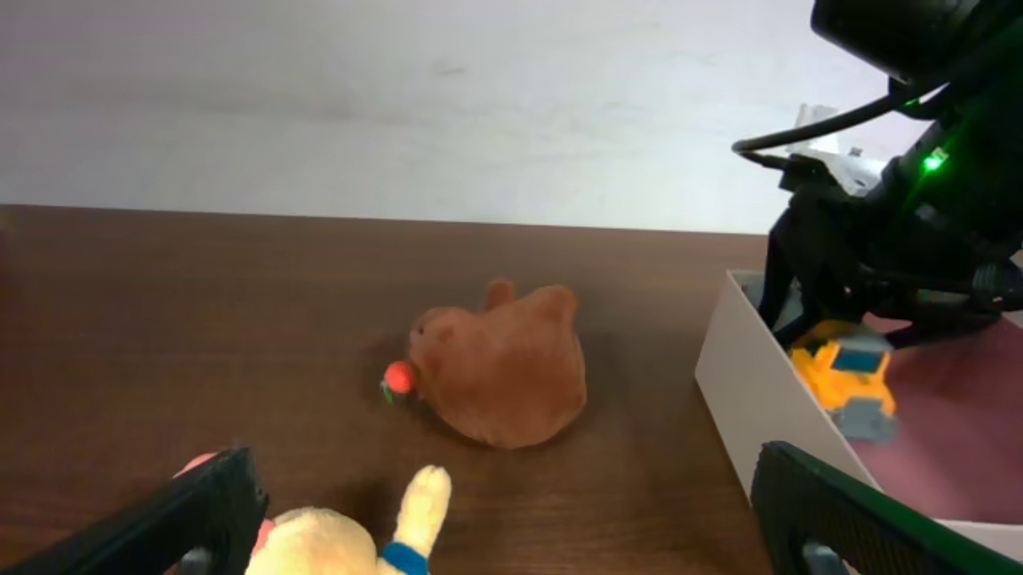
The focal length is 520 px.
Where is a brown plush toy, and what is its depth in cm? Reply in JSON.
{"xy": [496, 372], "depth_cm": 29.7}
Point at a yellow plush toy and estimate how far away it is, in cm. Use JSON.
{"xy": [317, 543], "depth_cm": 19.8}
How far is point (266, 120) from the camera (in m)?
0.557
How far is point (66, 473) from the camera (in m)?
0.288
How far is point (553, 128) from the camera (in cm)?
57.6
